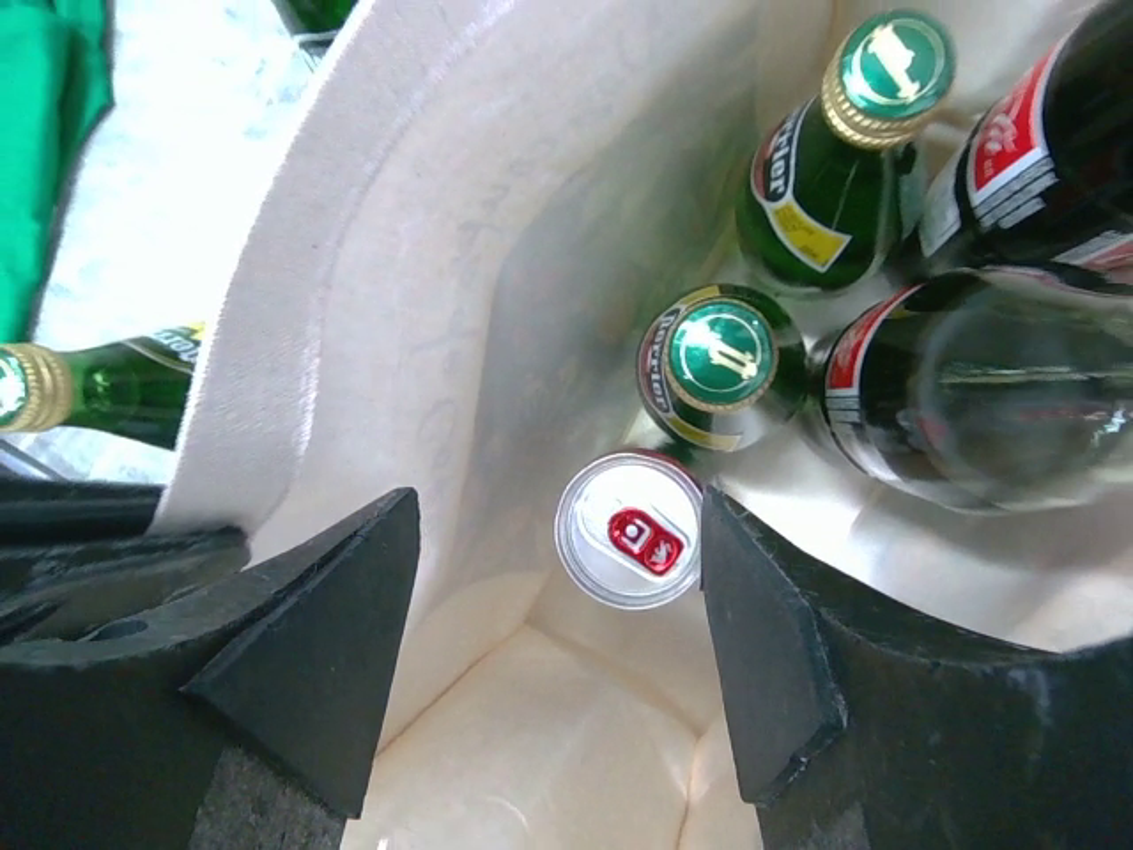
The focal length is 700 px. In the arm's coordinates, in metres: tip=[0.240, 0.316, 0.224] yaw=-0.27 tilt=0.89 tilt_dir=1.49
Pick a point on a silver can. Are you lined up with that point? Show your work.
Silver can: at (627, 517)
Where the gripper would land if it went straight down: (619, 475)
Error right in the image ~ 0.003 m
Error up in the image ~ -0.014 m
Image right, in the arm's axes = (cos(yaw), sin(yaw)) = (cos(-0.27), sin(-0.27)) = (0.964, -0.267)
Image up, in the arm's axes = (-sin(yaw), cos(yaw)) = (0.267, 0.964)
Move = error right * image right + error up * image up = 0.003 * (0.964, -0.267) + (-0.014) * (0.267, 0.964) = (-0.001, -0.014) m
Target = tip + move = (0.240, 0.316) + (-0.001, -0.014) = (0.239, 0.302) m
Length of the move = sqrt((-0.001)**2 + (-0.014)**2) = 0.014 m
Lined up (within 0.02 m)? 0.014 < 0.02, so yes
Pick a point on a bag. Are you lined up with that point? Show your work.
Bag: at (427, 340)
Where the gripper would land if it went straight down: (619, 475)
Error right in the image ~ -0.040 m
Error up in the image ~ 0.039 m
Image right, in the arm's axes = (cos(yaw), sin(yaw)) = (cos(-0.27), sin(-0.27)) = (0.964, -0.267)
Image up, in the arm's axes = (-sin(yaw), cos(yaw)) = (0.267, 0.964)
Move = error right * image right + error up * image up = -0.040 * (0.964, -0.267) + 0.039 * (0.267, 0.964) = (-0.028, 0.048) m
Target = tip + move = (0.240, 0.316) + (-0.028, 0.048) = (0.212, 0.364) m
Length of the move = sqrt((-0.028)**2 + 0.048**2) = 0.056 m
Lined up (within 0.02 m)? 0.056 >= 0.02, so no
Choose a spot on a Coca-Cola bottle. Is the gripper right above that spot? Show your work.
Coca-Cola bottle: at (978, 390)
Where the gripper would land if it went straight down: (619, 475)
Error right in the image ~ 0.083 m
Error up in the image ~ 0.025 m
Image right, in the arm's axes = (cos(yaw), sin(yaw)) = (cos(-0.27), sin(-0.27)) = (0.964, -0.267)
Image up, in the arm's axes = (-sin(yaw), cos(yaw)) = (0.267, 0.964)
Move = error right * image right + error up * image up = 0.083 * (0.964, -0.267) + 0.025 * (0.267, 0.964) = (0.087, 0.002) m
Target = tip + move = (0.240, 0.316) + (0.087, 0.002) = (0.327, 0.318) m
Length of the move = sqrt(0.087**2 + 0.002**2) = 0.087 m
Lined up (within 0.02 m)? 0.087 >= 0.02, so no
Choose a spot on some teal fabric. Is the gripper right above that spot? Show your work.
Teal fabric: at (57, 96)
Where the gripper would land if it went straight down: (619, 475)
Error right in the image ~ -0.350 m
Error up in the image ~ 0.204 m
Image right, in the arm's axes = (cos(yaw), sin(yaw)) = (cos(-0.27), sin(-0.27)) = (0.964, -0.267)
Image up, in the arm's axes = (-sin(yaw), cos(yaw)) = (0.267, 0.964)
Move = error right * image right + error up * image up = -0.350 * (0.964, -0.267) + 0.204 * (0.267, 0.964) = (-0.283, 0.290) m
Target = tip + move = (0.240, 0.316) + (-0.283, 0.290) = (-0.043, 0.606) m
Length of the move = sqrt((-0.283)**2 + 0.290**2) = 0.405 m
Lined up (within 0.02 m)? 0.405 >= 0.02, so no
